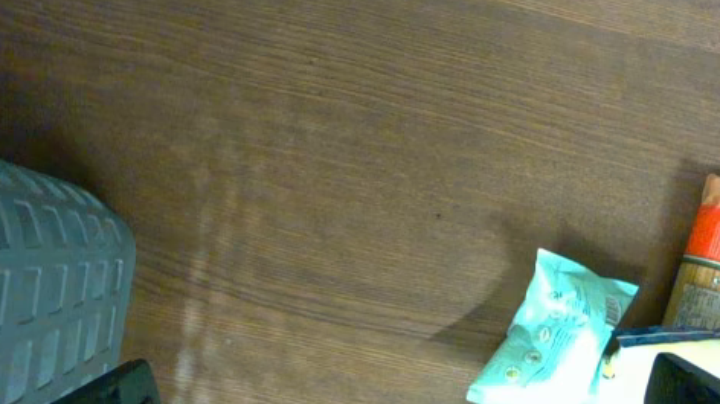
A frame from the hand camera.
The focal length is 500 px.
i need the depth for the point at (x=93, y=339) -> 32.6 cm
What's the length of the vector from the point at (x=676, y=319) to the point at (x=41, y=105)? -> 49.8 cm
How far does the camera sit from the point at (x=696, y=238)? -> 34.6 cm
Quick sanity check: the point at (x=676, y=319) more than 50 cm out from the camera? -> no
How big is the depth gap between the point at (x=601, y=221) and the point at (x=571, y=386)? -> 5.7 cm
Find the distance between the point at (x=331, y=60) and the camera. -> 38.6 cm
